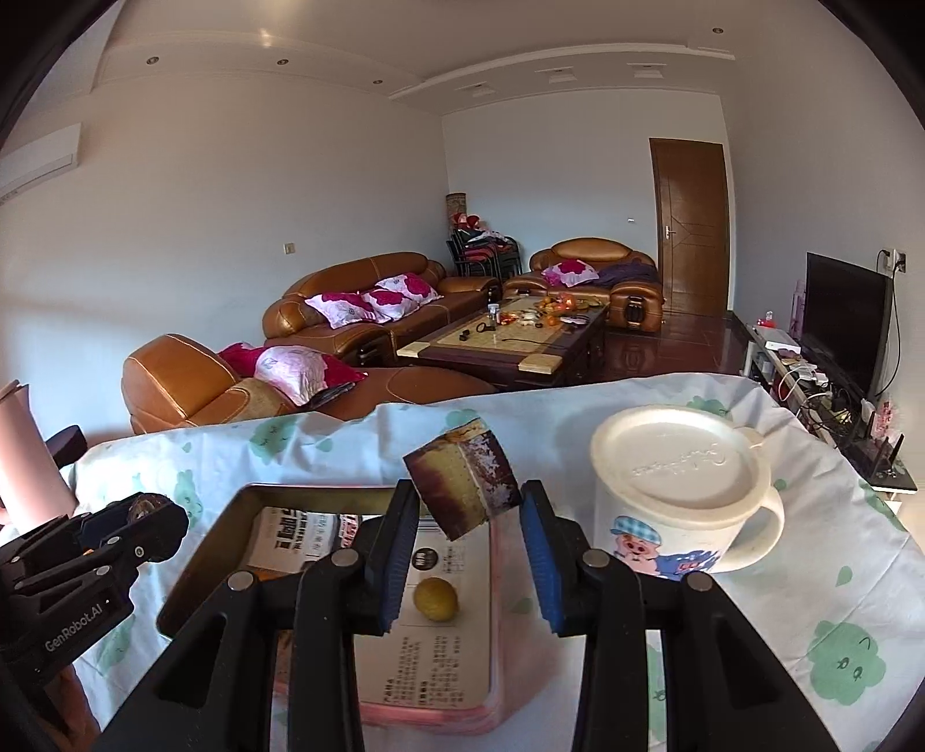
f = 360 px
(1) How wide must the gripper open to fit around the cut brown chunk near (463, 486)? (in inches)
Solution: 1.2 inches
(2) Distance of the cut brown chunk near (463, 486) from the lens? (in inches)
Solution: 4.5 inches
